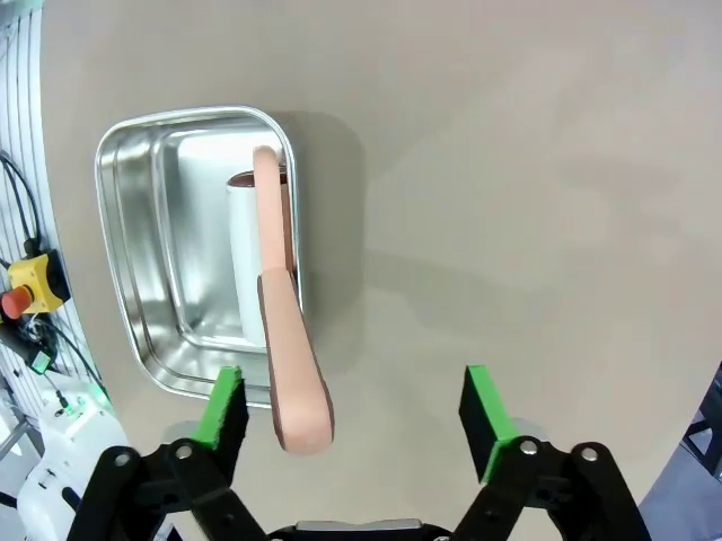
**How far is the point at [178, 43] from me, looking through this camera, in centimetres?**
I'd say 22.2cm.

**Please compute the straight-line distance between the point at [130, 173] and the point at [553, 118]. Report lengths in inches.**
About 10.5in apart.

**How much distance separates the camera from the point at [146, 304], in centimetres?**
About 26.1cm.

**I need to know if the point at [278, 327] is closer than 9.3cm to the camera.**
No

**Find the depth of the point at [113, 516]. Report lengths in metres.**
Looks like 0.067m.

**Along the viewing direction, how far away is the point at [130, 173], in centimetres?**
Depth: 23.1cm.

